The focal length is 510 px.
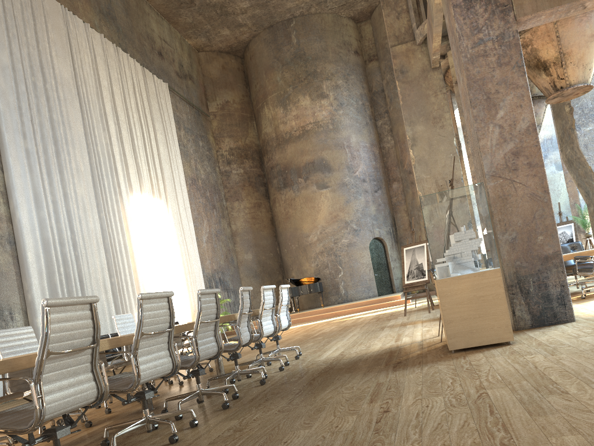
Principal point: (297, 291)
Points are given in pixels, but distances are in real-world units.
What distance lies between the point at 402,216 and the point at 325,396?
17.8 meters

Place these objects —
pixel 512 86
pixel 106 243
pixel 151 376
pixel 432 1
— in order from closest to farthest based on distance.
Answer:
pixel 151 376 < pixel 512 86 < pixel 432 1 < pixel 106 243

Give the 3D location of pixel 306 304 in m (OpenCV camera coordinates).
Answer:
(0.38, 0.48, 20.40)

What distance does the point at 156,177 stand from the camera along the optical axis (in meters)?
15.1

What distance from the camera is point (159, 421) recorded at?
137 inches

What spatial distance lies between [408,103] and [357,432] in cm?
1140

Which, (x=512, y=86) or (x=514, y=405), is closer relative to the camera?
(x=514, y=405)

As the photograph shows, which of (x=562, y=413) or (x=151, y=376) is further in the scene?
(x=151, y=376)

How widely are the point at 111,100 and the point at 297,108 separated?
834 cm

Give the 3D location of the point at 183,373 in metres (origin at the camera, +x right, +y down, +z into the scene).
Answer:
(-1.77, 1.26, 7.94)

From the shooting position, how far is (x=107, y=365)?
19.1ft

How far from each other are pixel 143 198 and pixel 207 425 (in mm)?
11495

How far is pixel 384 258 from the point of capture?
66.3ft

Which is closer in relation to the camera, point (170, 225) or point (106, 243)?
point (106, 243)

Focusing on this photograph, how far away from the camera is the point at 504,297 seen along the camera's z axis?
4770 millimetres

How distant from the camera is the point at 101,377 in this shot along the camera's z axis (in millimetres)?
2942

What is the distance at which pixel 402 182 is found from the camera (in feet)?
68.3

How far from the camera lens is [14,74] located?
10107 mm

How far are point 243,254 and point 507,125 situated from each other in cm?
1598

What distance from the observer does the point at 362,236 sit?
19.7 meters

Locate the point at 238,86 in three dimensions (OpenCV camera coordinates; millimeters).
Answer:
(-2479, -8739, 21673)

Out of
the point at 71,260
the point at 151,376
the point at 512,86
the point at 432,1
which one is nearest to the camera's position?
the point at 151,376

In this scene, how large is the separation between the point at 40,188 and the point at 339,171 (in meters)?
11.9
